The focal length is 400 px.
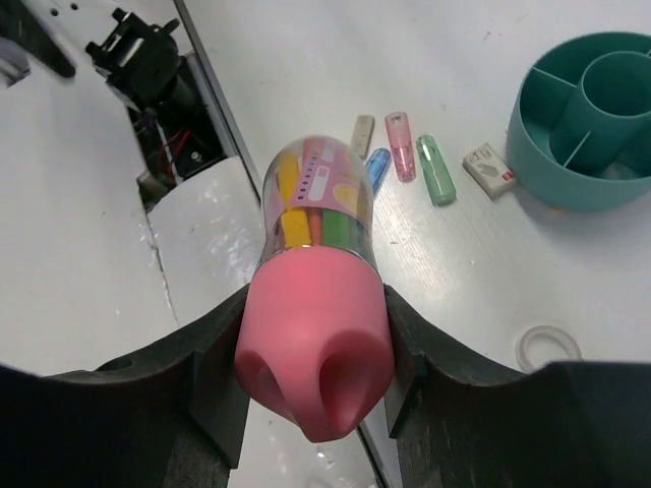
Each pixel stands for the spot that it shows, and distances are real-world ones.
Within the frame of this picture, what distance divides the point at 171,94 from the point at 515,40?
1.390 feet

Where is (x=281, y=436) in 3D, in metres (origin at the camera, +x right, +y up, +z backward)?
(-0.054, -0.199, -0.404)

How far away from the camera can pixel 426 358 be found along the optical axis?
0.260 feet

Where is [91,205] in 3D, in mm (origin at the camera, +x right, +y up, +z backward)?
(-342, 49, -556)

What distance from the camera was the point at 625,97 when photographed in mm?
345

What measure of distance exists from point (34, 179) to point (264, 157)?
1.232 feet

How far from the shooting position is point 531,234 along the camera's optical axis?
15.99 inches

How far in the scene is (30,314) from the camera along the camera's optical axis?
1.729 feet

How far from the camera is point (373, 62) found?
51.2 centimetres

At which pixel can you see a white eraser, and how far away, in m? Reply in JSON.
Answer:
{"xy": [487, 170], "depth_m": 0.420}

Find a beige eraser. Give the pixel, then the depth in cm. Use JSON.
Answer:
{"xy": [362, 134], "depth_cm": 47.5}

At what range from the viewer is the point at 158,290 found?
1.615 feet

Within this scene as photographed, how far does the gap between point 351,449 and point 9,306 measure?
498mm

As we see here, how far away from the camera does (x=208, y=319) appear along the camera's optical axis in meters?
0.103

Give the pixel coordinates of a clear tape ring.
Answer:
(548,348)

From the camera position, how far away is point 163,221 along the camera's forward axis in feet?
1.699

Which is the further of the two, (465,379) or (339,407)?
(339,407)

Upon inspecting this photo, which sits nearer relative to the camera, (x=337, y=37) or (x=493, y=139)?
(x=493, y=139)

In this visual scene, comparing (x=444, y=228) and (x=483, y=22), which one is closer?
(x=444, y=228)

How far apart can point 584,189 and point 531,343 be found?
0.148 m
